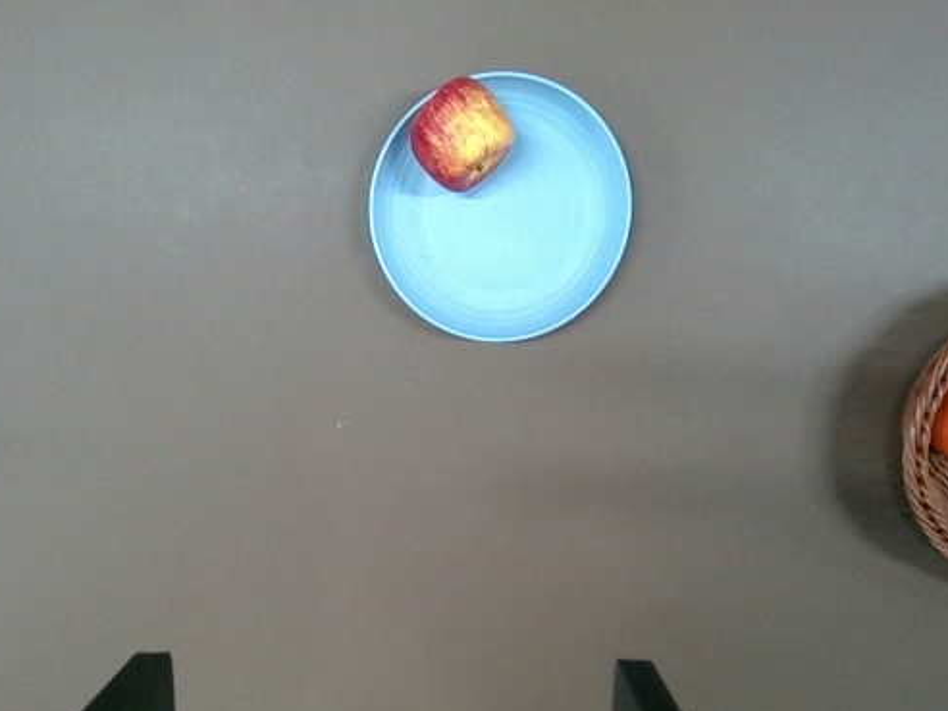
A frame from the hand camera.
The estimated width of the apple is 2.7 in.
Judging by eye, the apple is 20.1 in from the camera.
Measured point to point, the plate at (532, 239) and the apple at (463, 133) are 4.4 in apart.
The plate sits 23.2 in from the camera.
